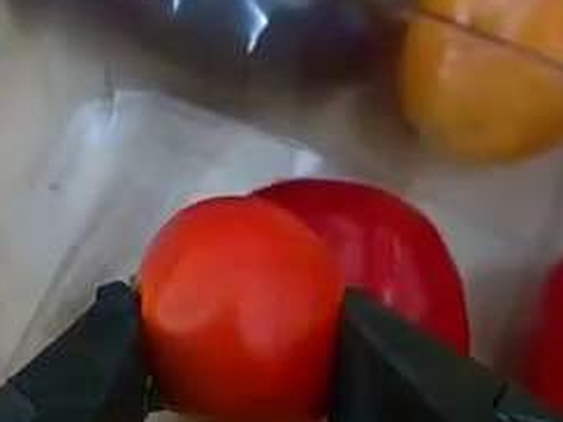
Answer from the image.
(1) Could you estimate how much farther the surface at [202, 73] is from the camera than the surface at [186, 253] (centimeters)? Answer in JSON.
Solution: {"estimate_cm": 13.2}
